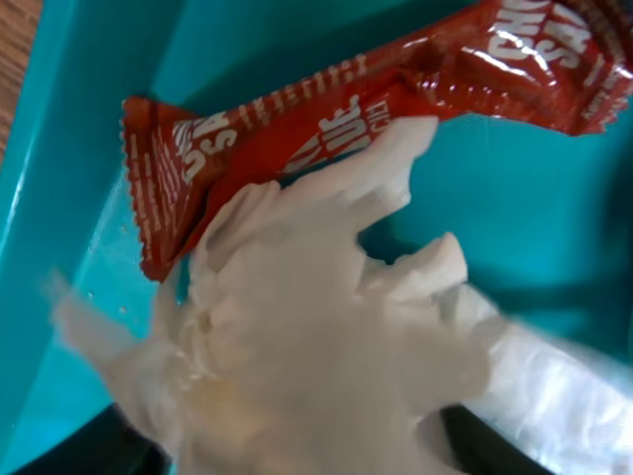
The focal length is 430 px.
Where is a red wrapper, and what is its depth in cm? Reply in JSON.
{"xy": [532, 61], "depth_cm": 6.0}
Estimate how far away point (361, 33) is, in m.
0.08
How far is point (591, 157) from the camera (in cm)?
8.4
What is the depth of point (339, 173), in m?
0.07
